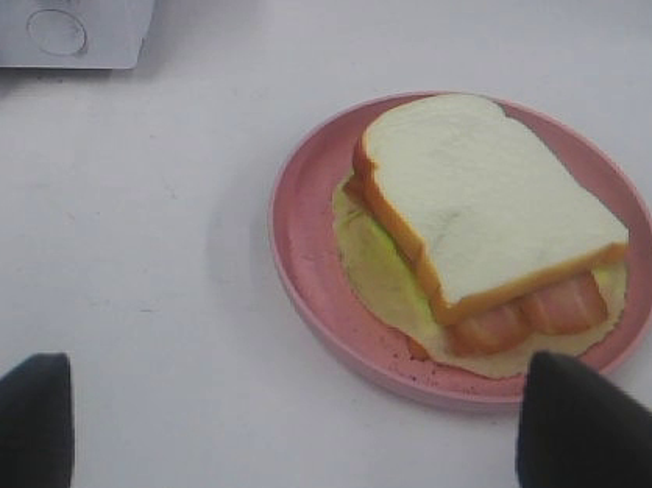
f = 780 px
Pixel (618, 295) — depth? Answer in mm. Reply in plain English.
Looks like 408mm.

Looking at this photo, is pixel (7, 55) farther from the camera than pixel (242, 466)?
yes

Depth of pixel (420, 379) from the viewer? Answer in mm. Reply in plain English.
Looks like 390mm.

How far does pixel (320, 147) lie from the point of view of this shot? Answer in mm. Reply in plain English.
It's roughly 462mm from the lens.

